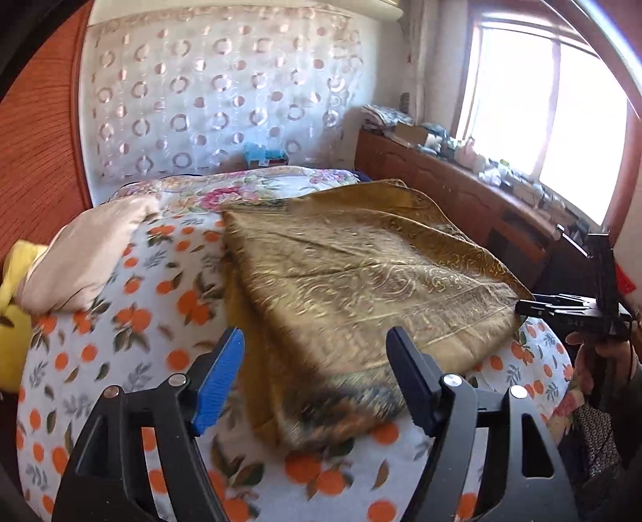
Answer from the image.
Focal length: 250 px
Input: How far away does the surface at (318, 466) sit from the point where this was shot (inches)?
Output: It's roughly 4.5 inches from the lens.
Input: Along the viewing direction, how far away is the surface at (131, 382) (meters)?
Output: The depth is 0.130 meters.
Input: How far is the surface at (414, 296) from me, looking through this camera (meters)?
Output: It's roughly 0.200 meters from the lens.
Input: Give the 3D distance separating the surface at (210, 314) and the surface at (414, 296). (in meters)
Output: It's about 0.173 meters.
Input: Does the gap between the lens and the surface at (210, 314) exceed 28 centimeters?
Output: No
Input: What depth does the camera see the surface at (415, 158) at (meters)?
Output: Roughly 1.472 meters.
